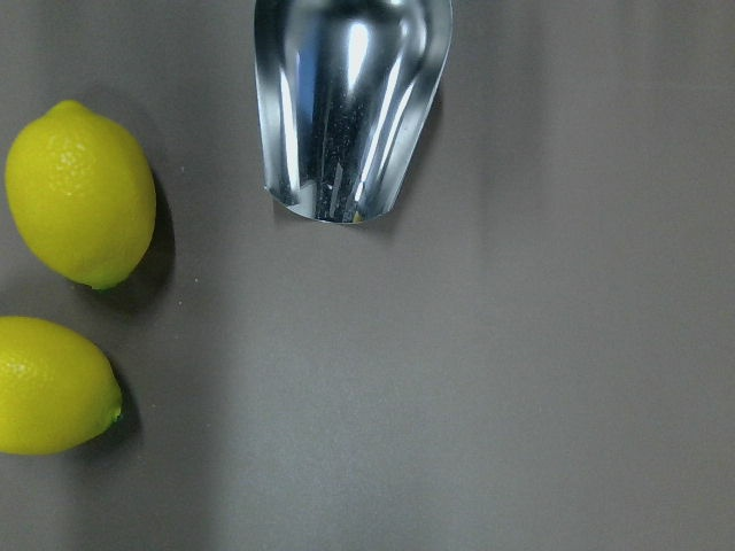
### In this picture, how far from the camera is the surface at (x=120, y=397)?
It's 29.3 centimeters away.

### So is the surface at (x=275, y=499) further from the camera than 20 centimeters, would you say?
Yes

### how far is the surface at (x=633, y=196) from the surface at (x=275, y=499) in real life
approx 28.3 centimeters

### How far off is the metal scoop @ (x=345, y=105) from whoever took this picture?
Close to 27.6 centimeters.

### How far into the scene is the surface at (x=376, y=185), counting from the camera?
Maybe 28.4 centimeters.

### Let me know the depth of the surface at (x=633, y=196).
Estimated at 31.4 centimeters.

